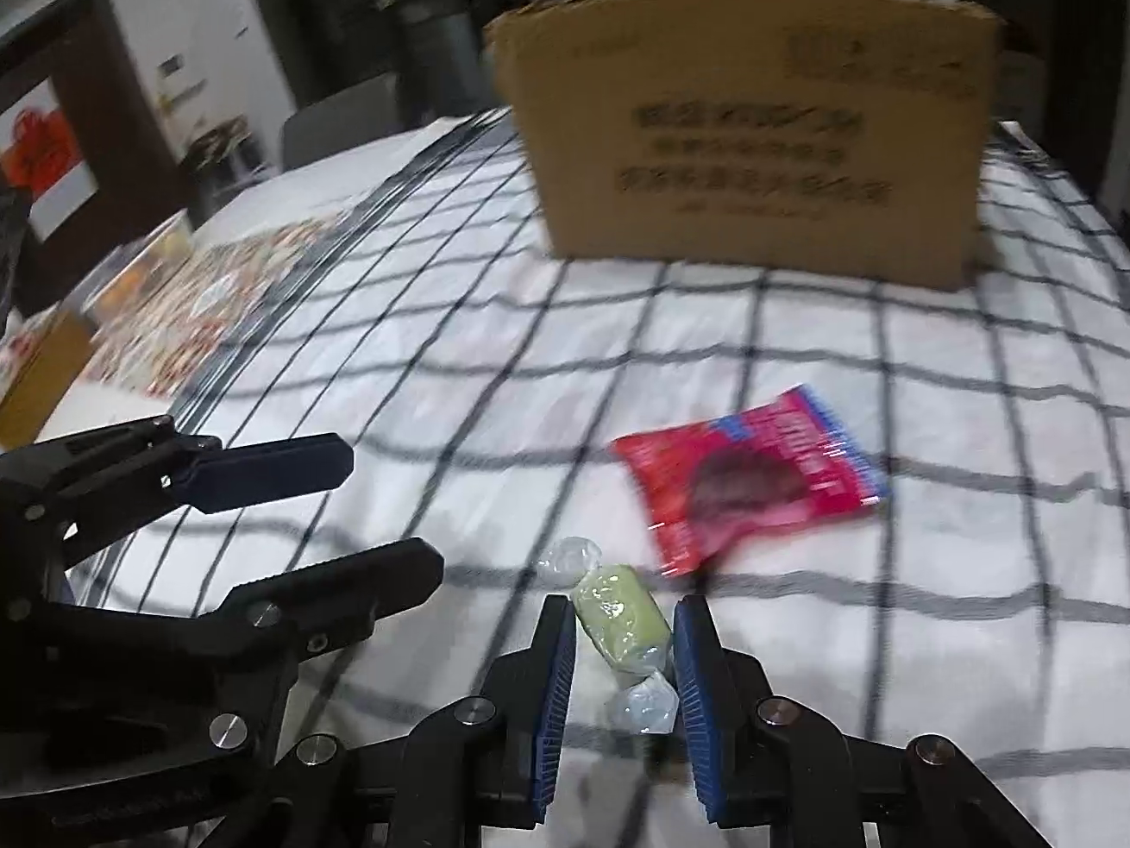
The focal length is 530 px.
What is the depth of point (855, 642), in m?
0.146
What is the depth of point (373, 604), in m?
0.103
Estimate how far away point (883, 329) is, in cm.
22.4
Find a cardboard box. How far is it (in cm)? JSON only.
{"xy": [771, 124], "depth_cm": 19.4}
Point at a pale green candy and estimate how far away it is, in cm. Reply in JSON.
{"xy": [618, 611], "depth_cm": 12.2}
